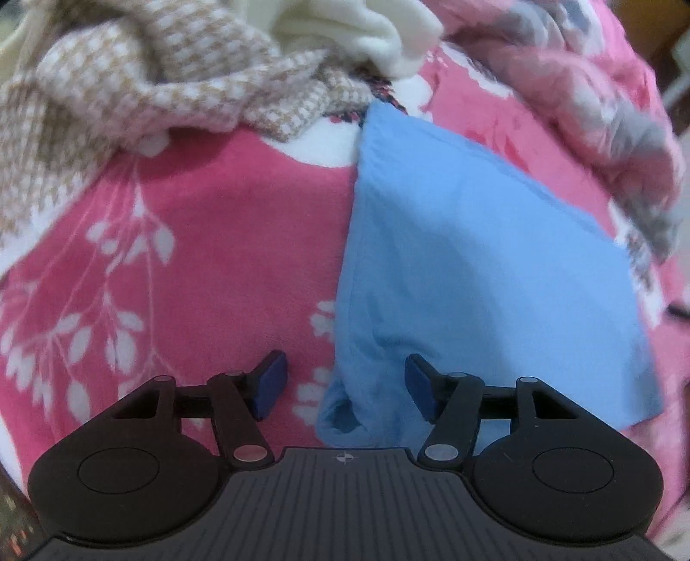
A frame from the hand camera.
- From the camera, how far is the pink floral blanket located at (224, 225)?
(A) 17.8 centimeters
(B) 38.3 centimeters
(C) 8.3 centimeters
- (A)
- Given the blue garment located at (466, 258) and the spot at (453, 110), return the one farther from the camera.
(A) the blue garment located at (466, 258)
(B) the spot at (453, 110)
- (B)
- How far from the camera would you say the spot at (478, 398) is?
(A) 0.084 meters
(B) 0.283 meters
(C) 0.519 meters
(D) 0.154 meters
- (A)
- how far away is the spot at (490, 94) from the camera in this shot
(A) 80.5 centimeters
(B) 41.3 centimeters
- (B)
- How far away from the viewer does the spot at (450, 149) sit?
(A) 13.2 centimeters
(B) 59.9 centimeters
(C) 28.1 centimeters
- (C)
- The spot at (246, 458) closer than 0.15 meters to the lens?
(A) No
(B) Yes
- (B)
